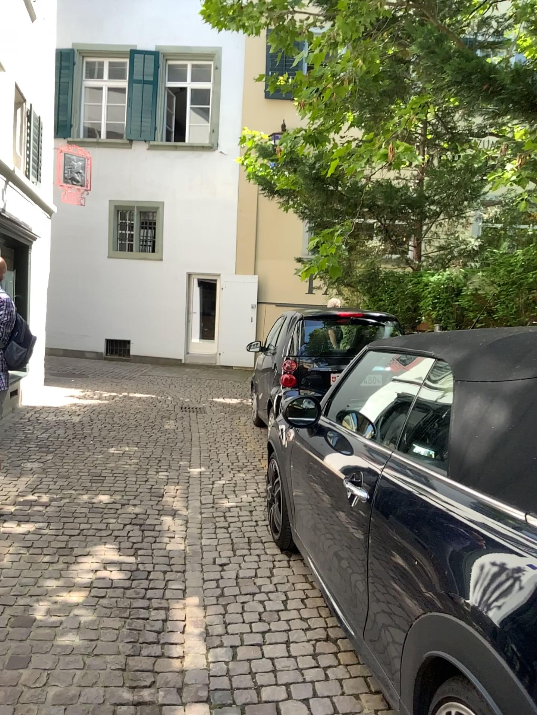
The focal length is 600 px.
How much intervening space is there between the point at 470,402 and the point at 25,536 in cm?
300

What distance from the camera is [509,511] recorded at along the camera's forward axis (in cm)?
141

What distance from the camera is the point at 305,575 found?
330cm

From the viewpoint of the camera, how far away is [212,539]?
149 inches

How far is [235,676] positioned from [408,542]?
115 cm

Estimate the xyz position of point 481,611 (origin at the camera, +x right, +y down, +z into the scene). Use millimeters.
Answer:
(471, 572, 1327)

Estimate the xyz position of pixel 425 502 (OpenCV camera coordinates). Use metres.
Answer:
(0.44, 0.41, 1.67)

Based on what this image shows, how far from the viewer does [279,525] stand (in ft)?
12.7

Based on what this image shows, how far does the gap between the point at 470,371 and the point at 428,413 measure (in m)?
0.18

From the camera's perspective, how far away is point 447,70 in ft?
14.1

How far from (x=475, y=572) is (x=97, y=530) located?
2.98 meters

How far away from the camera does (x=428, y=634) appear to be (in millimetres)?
1516

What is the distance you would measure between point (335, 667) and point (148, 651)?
2.59 feet

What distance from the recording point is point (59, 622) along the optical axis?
8.85 ft

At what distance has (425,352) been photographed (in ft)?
6.77

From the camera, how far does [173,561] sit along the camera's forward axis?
3436 mm

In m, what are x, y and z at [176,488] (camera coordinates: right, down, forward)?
(-0.75, 1.07, 4.75)
